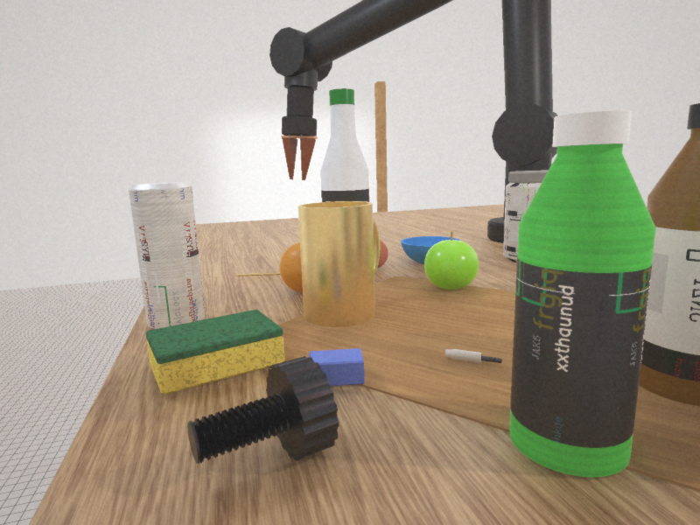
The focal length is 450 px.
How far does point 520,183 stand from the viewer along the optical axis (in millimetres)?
617

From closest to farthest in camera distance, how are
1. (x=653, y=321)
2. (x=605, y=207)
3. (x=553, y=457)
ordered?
(x=605, y=207) < (x=553, y=457) < (x=653, y=321)

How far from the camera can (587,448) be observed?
0.665 feet

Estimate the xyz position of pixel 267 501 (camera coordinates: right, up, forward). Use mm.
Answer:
(-37, -106, 199)

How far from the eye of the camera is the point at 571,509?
189mm

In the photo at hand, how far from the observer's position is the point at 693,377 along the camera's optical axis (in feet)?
0.85

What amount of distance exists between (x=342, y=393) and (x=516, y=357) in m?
0.12

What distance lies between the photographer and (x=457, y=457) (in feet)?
0.74

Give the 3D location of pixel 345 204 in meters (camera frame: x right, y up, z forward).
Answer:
(-0.005, 0.058, 0.449)

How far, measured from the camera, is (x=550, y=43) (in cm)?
74.1

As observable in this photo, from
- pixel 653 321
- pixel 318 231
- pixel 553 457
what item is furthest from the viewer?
pixel 318 231

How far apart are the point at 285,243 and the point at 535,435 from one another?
0.70 m

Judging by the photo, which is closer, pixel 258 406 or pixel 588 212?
pixel 588 212

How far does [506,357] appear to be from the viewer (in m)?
0.33

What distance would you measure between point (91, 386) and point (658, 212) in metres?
2.54

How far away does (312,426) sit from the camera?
0.690 ft

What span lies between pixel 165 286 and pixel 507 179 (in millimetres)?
622

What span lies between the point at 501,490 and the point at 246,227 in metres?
1.01

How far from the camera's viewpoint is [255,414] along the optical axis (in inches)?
8.43

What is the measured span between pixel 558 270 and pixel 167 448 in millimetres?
215

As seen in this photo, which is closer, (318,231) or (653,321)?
(653,321)

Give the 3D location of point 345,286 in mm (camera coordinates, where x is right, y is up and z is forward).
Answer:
(-4, -21, 400)
